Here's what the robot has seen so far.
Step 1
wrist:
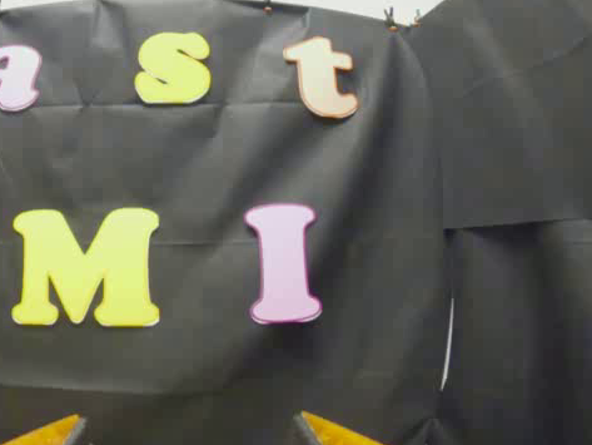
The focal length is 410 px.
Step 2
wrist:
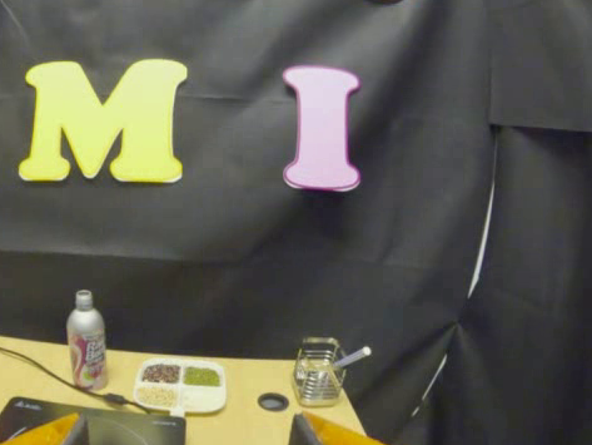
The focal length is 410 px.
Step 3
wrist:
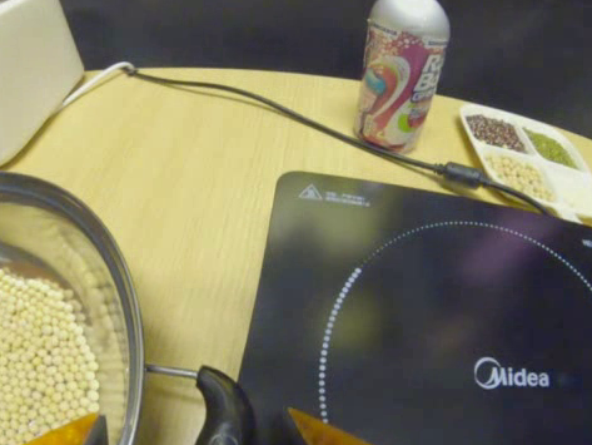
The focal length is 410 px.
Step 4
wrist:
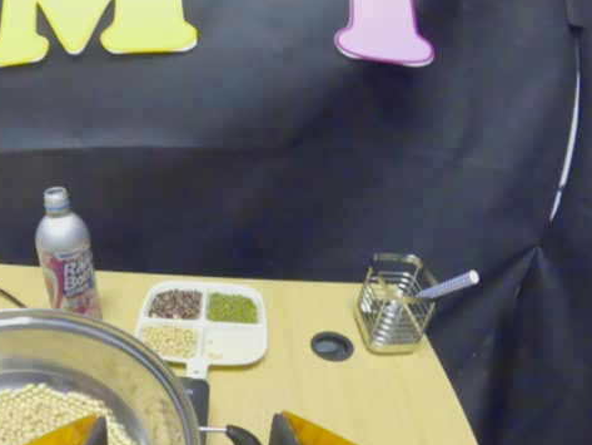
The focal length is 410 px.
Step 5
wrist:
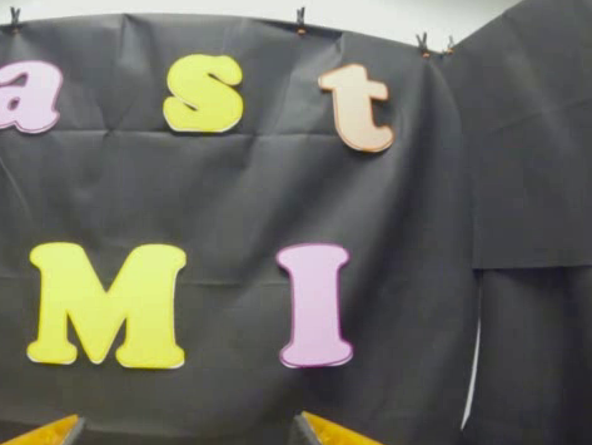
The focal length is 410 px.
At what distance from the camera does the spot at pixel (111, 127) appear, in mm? Close to 875 millimetres.
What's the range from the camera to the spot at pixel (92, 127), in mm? 860 millimetres from the camera.
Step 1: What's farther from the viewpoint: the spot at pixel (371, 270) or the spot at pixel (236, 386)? It's the spot at pixel (371, 270).
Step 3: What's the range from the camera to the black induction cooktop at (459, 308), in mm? Maybe 202 millimetres.
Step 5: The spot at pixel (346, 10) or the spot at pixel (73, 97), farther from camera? The spot at pixel (346, 10) is the farther one.
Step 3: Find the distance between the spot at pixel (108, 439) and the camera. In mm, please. That's 122 millimetres.
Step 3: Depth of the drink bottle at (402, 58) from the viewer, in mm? Looks like 292 millimetres.
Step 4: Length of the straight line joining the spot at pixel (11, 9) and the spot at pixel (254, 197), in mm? About 542 millimetres.
